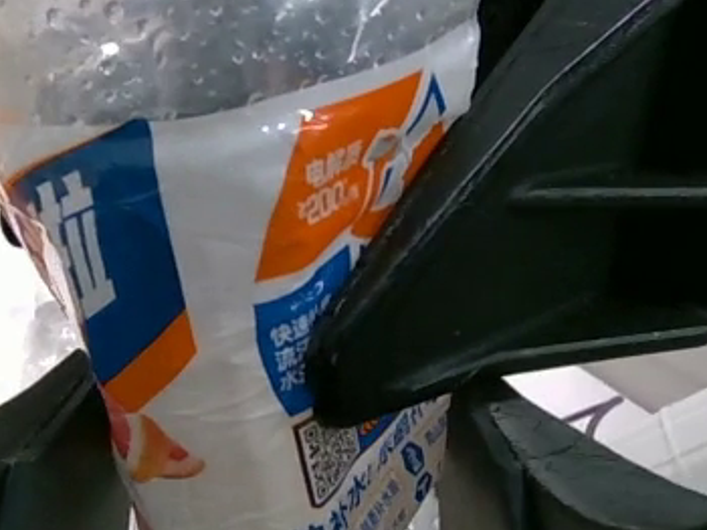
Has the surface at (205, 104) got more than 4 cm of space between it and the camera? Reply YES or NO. YES.
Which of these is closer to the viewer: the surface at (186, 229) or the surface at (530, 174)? The surface at (186, 229) sits closer.
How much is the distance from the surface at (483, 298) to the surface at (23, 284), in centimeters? ~59.4 cm
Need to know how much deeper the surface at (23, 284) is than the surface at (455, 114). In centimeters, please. About 52.9 cm further away.
